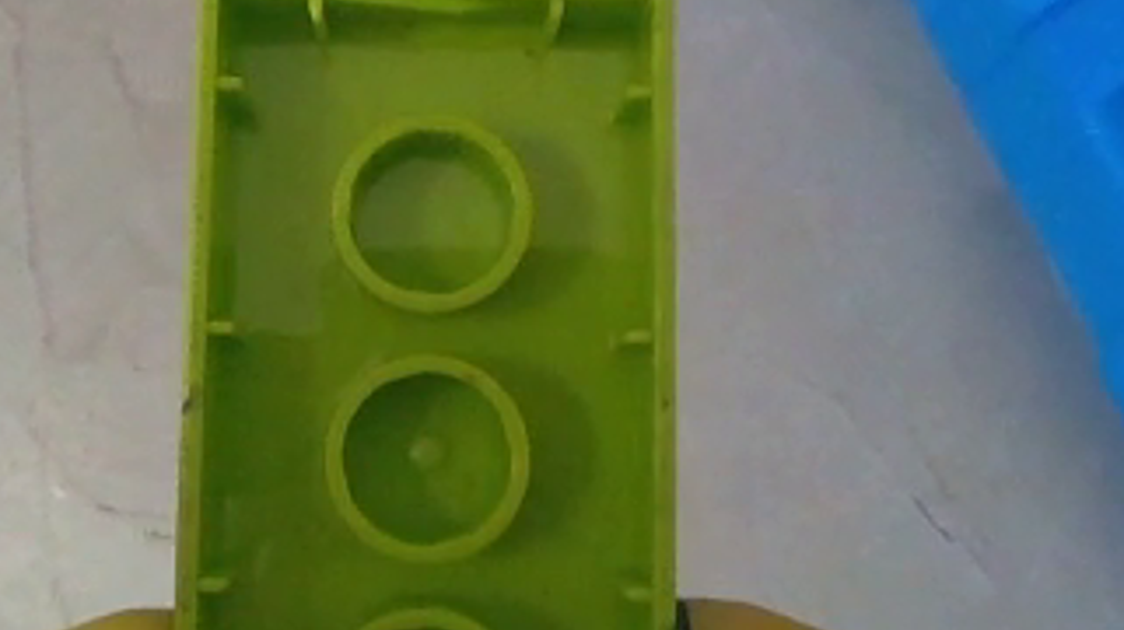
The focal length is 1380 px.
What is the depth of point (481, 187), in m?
0.091
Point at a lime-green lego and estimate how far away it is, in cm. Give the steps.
Pixel: (432, 362)
Opposite edges: (186, 482), (669, 489)
Size in pixels = sqrt((669 - 186)**2 + (489 - 482)**2) = 483 px
True size ~ 3.0 cm
Distance = focal length * true size / size in pixels = 1380 * 3.0 / 483 = 8.6 cm
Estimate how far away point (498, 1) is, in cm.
8.9
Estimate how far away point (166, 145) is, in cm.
23.7
